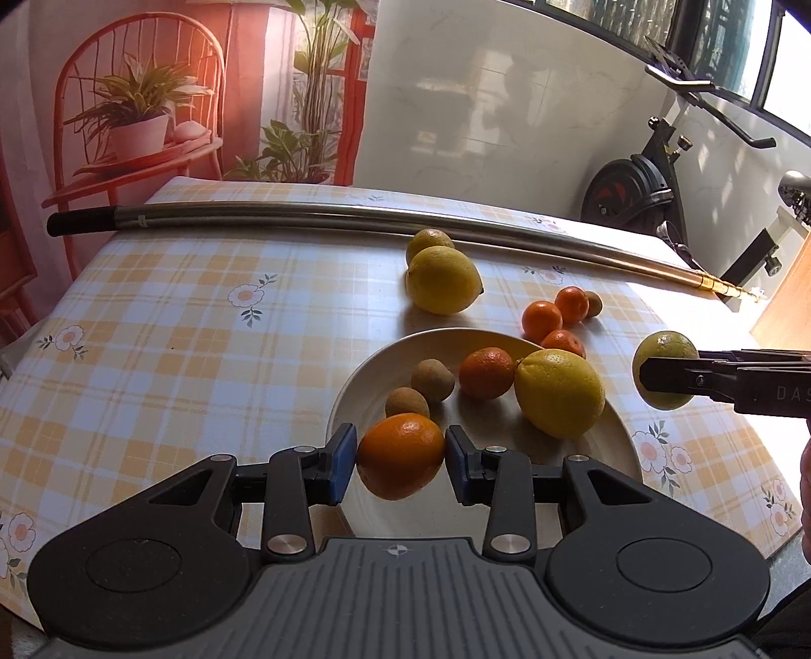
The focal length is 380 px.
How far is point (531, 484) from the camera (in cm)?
8.3
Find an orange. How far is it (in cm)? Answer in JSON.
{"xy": [400, 453], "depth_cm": 13.4}
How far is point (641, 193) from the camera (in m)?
1.064
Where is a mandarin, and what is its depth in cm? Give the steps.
Pixel: (486, 371)
Edge pixels: (459, 383), (515, 364)
Apparent span = sqrt((515 - 459)**2 + (383 - 364)**2) = 59 px
Actual span ~ 3.9 cm
Distance = focal length * actual span / apparent span = 380 * 3.9 / 59 = 25.1 cm
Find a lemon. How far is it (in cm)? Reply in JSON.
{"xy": [560, 393], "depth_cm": 21.5}
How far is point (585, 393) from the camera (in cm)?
21.4
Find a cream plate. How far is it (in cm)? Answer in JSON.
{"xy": [621, 441], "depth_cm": 21.9}
